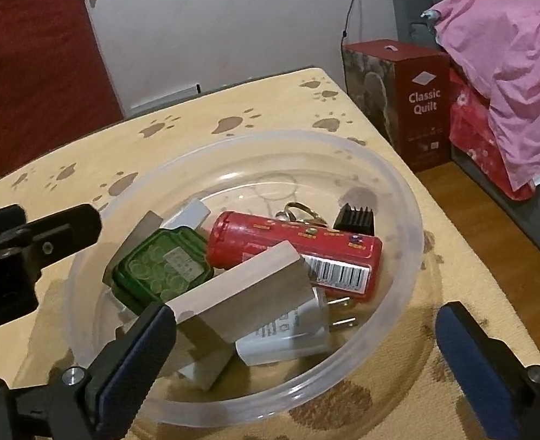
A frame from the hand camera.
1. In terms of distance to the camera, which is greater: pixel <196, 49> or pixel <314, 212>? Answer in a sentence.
I think pixel <196, 49>.
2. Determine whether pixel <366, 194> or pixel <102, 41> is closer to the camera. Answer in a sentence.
Pixel <366, 194> is in front.
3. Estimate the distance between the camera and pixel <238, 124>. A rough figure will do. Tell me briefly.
38 centimeters from the camera.
